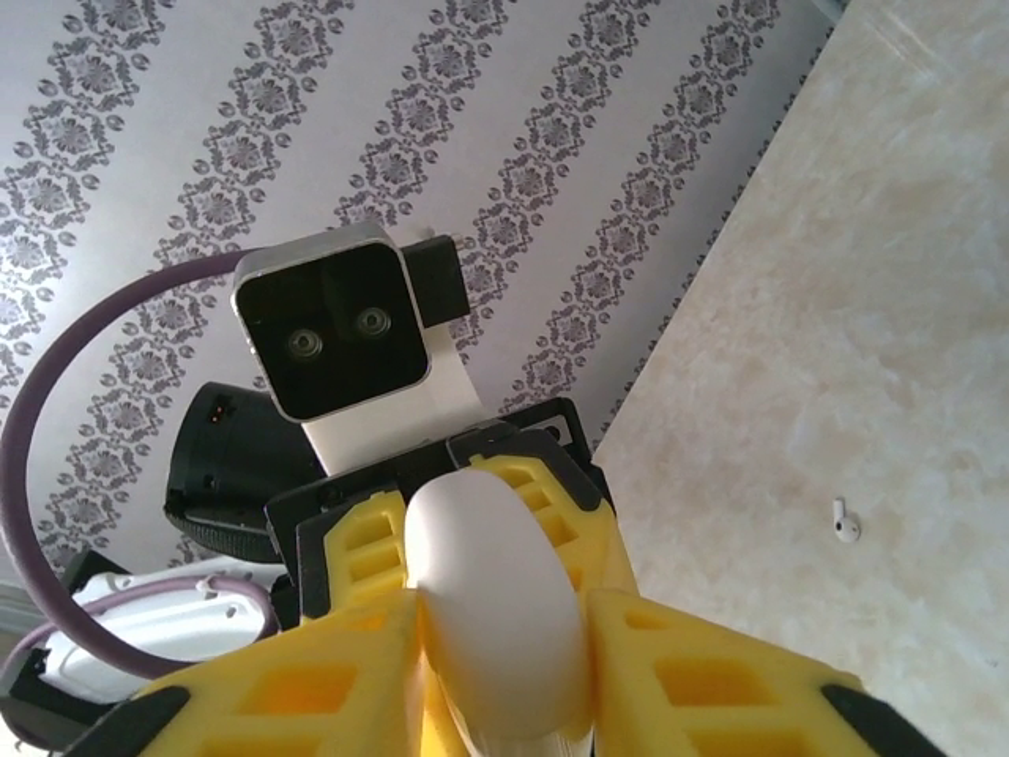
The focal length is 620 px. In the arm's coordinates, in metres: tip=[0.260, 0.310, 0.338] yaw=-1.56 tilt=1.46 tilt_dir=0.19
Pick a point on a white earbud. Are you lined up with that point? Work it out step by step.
White earbud: at (845, 524)
Spot straight below the gripper: (509, 619)
Gap right in the picture ~ -0.080 m (measured parallel to the ground, though from here the point appears right of the landing spot)
Gap up in the picture ~ 0.210 m
Picture right, in the arm's axes = (cos(yaw), sin(yaw)) = (cos(-1.56), sin(-1.56)) = (0.011, -1.000)
Picture up, in the arm's axes = (-sin(yaw), cos(yaw)) = (1.000, 0.011)
Move = gap right * picture right + gap up * picture up = -0.080 * (0.011, -1.000) + 0.210 * (1.000, 0.011) = (0.209, 0.082) m
Goal = tip + move = (0.260, 0.310) + (0.209, 0.082) = (0.469, 0.392) m
Length of the move = sqrt(0.209**2 + 0.082**2) = 0.225 m
Lined up (within 0.02 m)? 0.225 >= 0.02, so no
